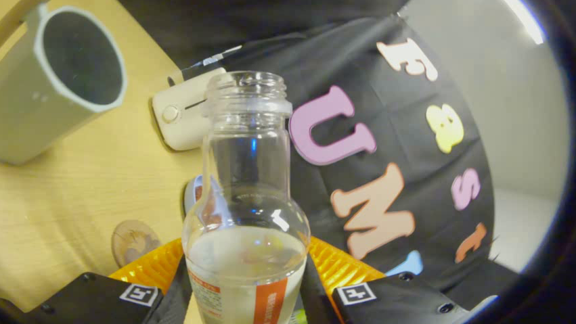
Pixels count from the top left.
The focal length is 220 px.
Estimate how far from the lens point (106, 142) is. around 29.1 cm
Distance of point (393, 262) from the lens? around 86.7 cm
What's the depth to point (350, 120)? around 101.6 cm
Taking depth into account, what's the distance between point (368, 30) and point (350, 120)? around 77.0 cm
how about point (340, 184), is it farther than 160 cm from the camera
(yes/no) no
How much distance separates the camera from point (397, 230)? around 89.9 cm
How far is point (106, 142) from point (397, 230)? around 110.3 cm
depth of point (368, 30) around 112.6 cm
